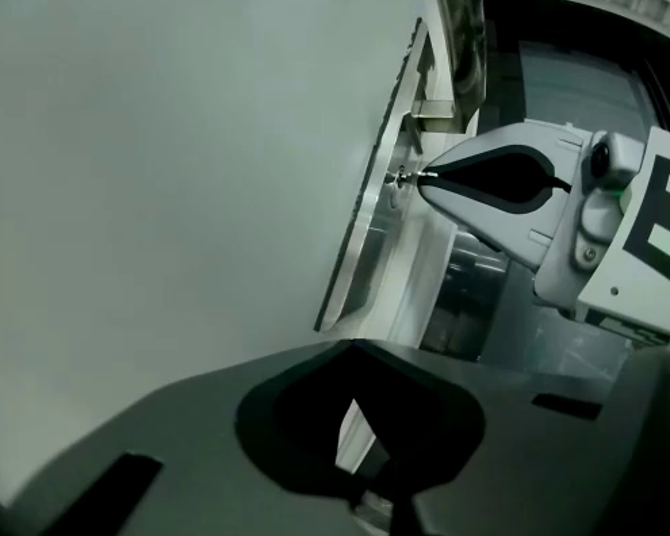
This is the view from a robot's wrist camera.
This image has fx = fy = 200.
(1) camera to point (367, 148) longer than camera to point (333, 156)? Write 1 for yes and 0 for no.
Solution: 1
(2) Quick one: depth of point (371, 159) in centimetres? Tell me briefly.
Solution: Estimated at 13.6 centimeters.
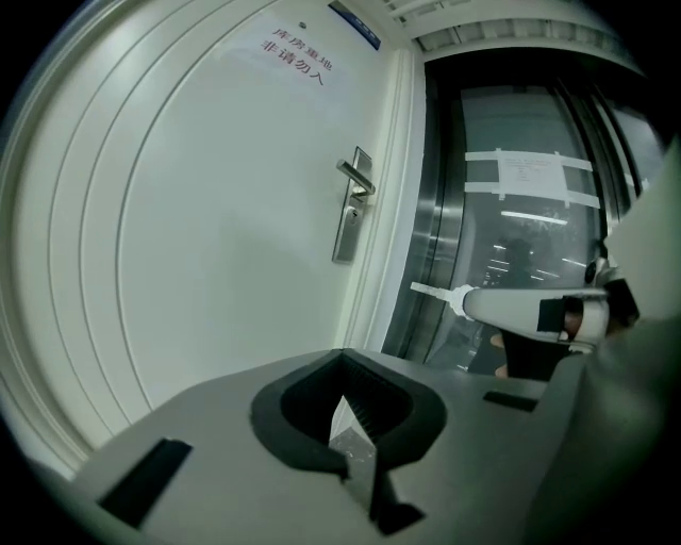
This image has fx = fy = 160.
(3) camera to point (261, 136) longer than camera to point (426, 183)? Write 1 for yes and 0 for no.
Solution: 0
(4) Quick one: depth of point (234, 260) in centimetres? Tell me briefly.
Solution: Estimated at 25.3 centimeters.
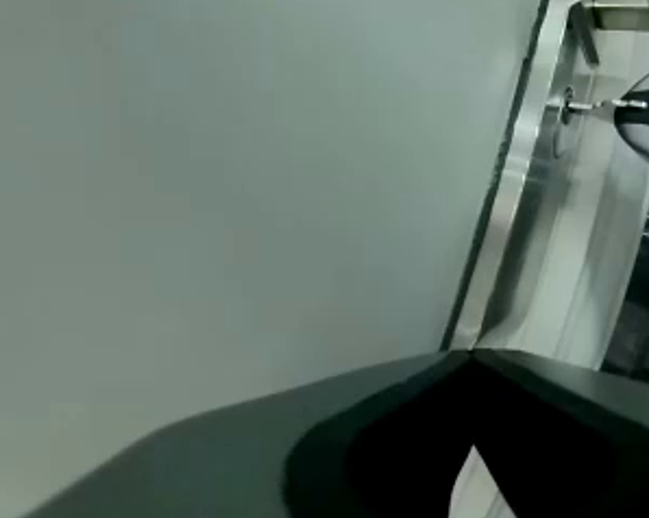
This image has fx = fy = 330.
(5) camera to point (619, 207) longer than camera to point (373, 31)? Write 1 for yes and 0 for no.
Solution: 1
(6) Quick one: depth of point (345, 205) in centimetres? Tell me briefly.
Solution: Estimated at 8.6 centimeters.
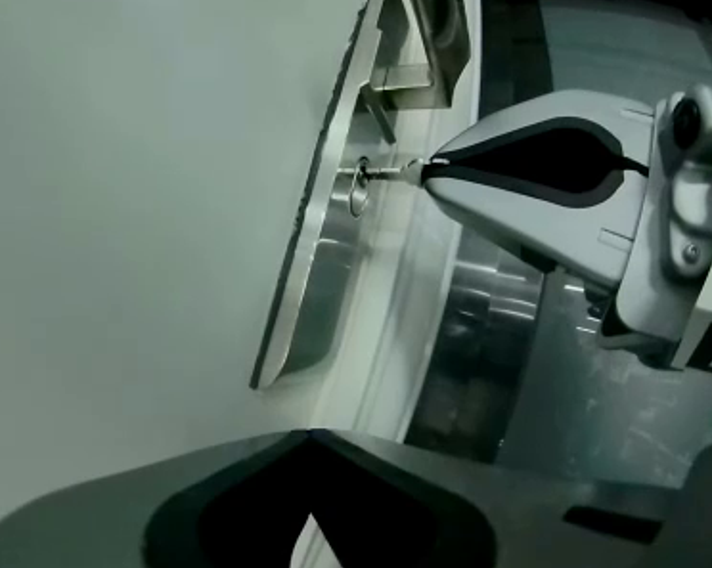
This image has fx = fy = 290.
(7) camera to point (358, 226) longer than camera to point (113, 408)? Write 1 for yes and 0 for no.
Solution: 1
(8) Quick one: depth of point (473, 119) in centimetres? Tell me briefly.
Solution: Estimated at 31.8 centimeters.
